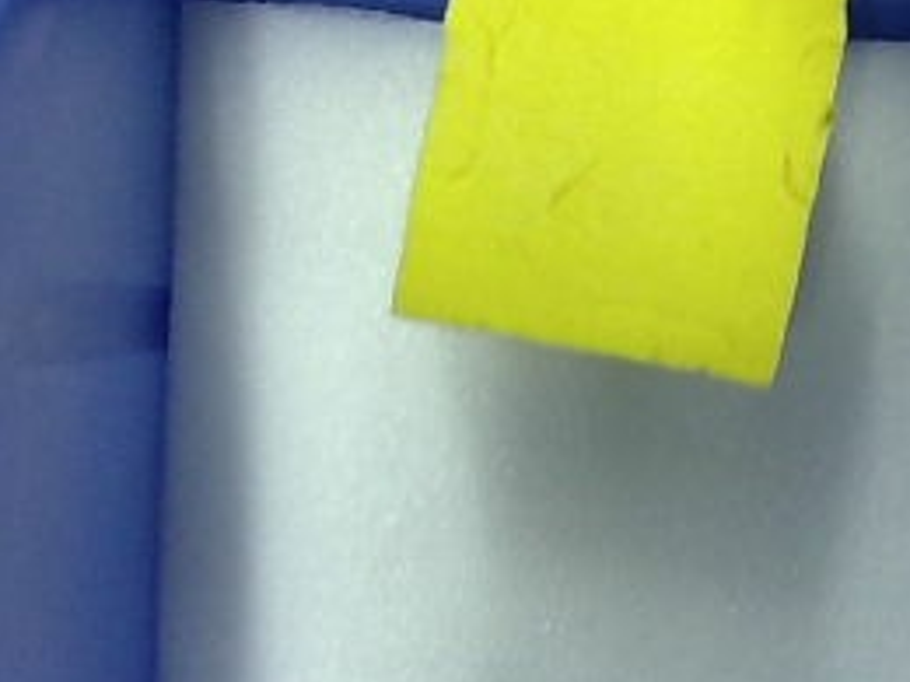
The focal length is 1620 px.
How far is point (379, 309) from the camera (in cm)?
29.6
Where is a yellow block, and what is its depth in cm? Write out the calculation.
Position in the image: (638, 82)
Endpoints: (436, 108), (818, 178)
Size in pixels = sqrt((818 - 436)^2 + (178 - 108)^2) = 388 px
True size ≈ 5.7 cm
Distance = focal length * true size / size in pixels = 1620 * 5.7 / 388 = 23.8 cm
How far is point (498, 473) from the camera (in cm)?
29.7
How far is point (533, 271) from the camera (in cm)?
23.7
